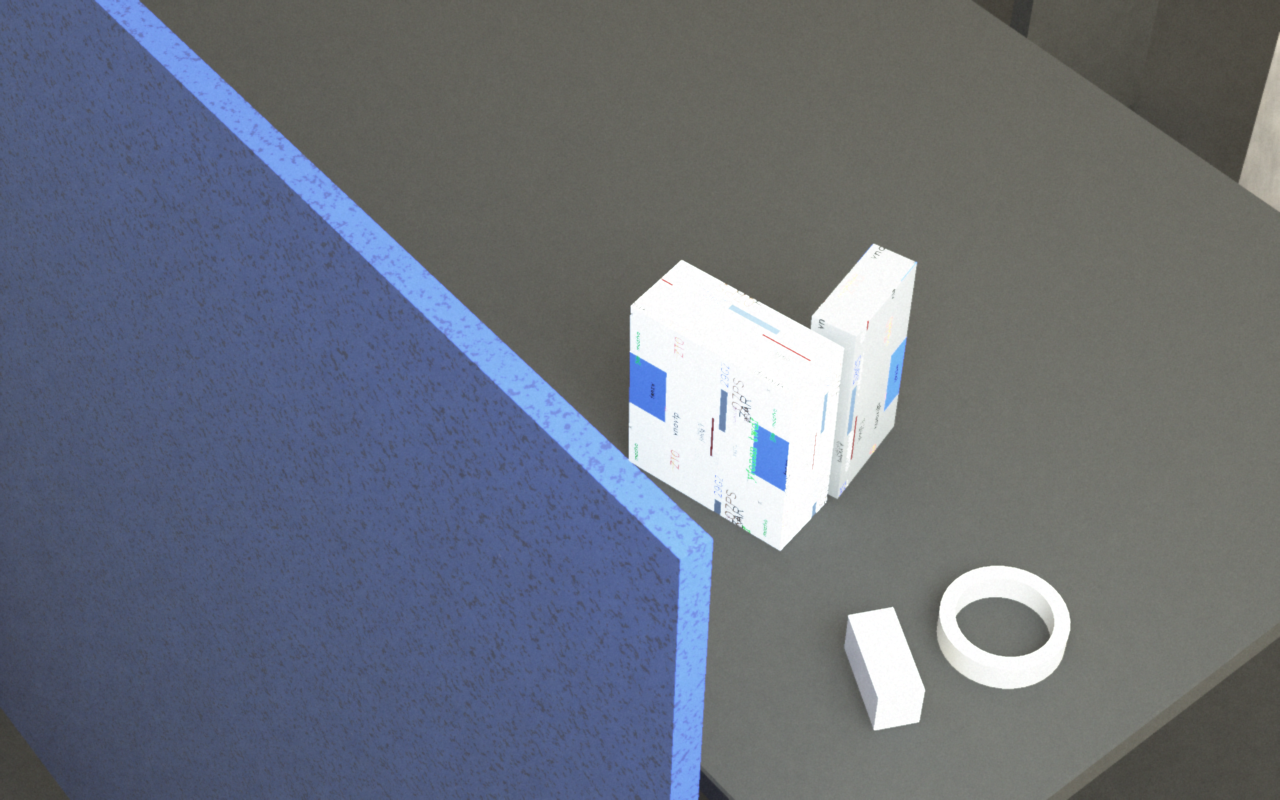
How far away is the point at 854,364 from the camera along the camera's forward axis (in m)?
1.738

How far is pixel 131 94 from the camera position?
1.379m

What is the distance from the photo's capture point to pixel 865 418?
5.982 ft

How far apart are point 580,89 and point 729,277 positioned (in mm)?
289

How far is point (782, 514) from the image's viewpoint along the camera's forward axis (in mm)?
1781

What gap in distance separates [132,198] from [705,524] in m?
0.570

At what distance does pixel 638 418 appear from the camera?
1.829 metres

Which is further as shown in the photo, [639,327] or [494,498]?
[639,327]

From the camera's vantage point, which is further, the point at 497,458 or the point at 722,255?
the point at 722,255

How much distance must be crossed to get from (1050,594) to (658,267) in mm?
484

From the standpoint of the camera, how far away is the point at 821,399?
173.0 cm

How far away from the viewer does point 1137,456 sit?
188.6 centimetres

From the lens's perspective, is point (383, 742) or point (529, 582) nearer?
point (529, 582)

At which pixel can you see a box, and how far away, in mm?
[883,668], 1686 mm

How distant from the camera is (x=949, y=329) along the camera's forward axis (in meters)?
1.983

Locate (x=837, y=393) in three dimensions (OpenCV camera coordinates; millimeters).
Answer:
(151, -5, 1752)

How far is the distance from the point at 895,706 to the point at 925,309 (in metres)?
0.443

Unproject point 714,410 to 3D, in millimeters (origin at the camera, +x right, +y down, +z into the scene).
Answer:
(57, 8, 1756)
